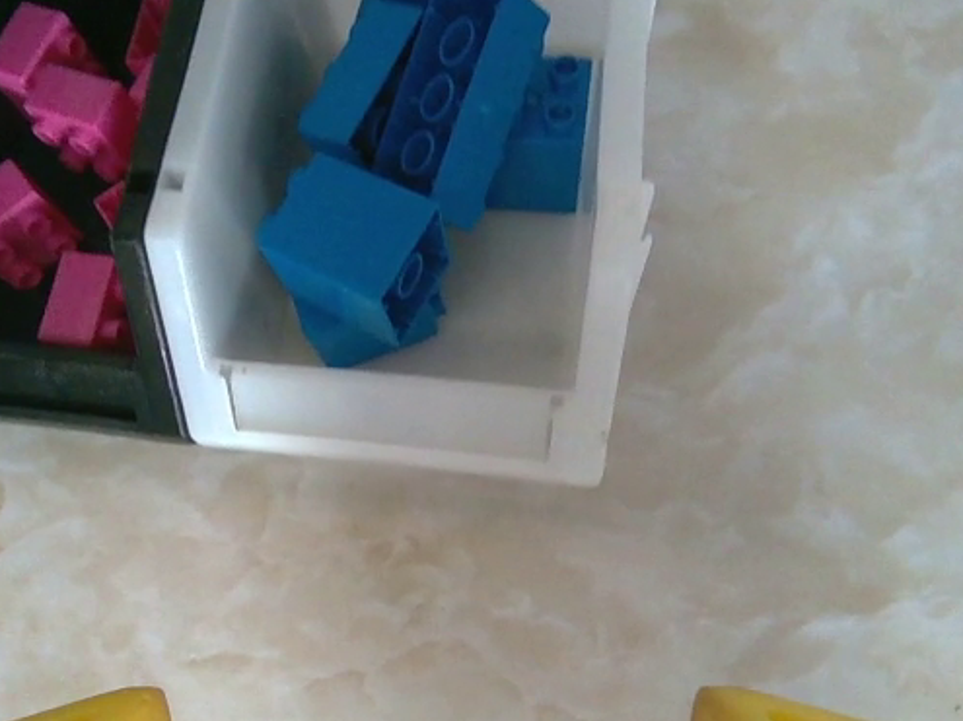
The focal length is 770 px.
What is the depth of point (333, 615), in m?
0.240
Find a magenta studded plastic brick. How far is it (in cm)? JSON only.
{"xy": [0, 224], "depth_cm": 25.5}
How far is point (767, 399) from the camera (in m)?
0.239
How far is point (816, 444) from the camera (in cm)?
23.3
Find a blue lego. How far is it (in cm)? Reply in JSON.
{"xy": [539, 171], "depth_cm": 24.2}
